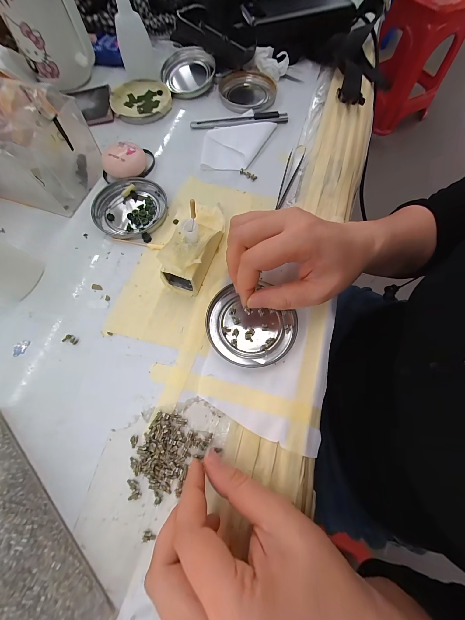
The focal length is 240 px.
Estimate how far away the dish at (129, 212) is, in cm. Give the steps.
Opposite edges: (91, 208), (167, 208)
True size ≈ 8.4 cm
Size in pixels = 167 - 91 = 76 px
Distance = focal length · true size / size in pixels = 240 · 8.4 / 76 = 26.5 cm
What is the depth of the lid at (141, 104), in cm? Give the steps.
Opposite edges: (109, 101), (172, 101)
True size ≈ 8.6 cm
Size in pixels = 172 - 109 = 63 px
Distance = focal length · true size / size in pixels = 240 · 8.6 / 63 = 32.8 cm
